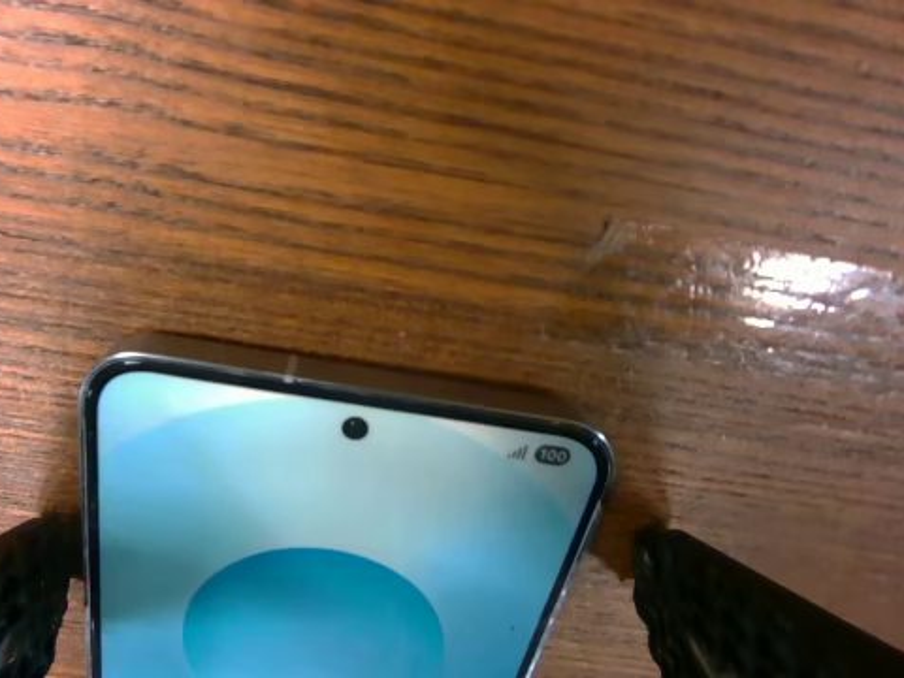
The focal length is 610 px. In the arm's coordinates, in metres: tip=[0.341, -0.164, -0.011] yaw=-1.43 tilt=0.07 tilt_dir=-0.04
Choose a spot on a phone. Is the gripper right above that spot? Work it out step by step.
Phone: pixel (339, 520)
Going straight down, the gripper lands at: (358, 557)
Error right in the picture ~ -0.004 m
Error up in the picture ~ 0.011 m
Picture right, in the arm's axes = (cos(yaw), sin(yaw)) = (cos(-1.43), sin(-1.43)) = (0.140, -0.990)
Picture up, in the arm's axes = (-sin(yaw), cos(yaw)) = (0.990, 0.140)
Move = error right * picture right + error up * picture up = -0.004 * (0.140, -0.990) + 0.011 * (0.990, 0.140) = (0.010, 0.005) m
New position = tip + move = (0.341, -0.164) + (0.010, 0.005) = (0.351, -0.159) m
Distance to move = sqrt(0.010**2 + 0.005**2) = 0.011 m
Lined up (within 0.02 m)? 0.011 < 0.02, so yes
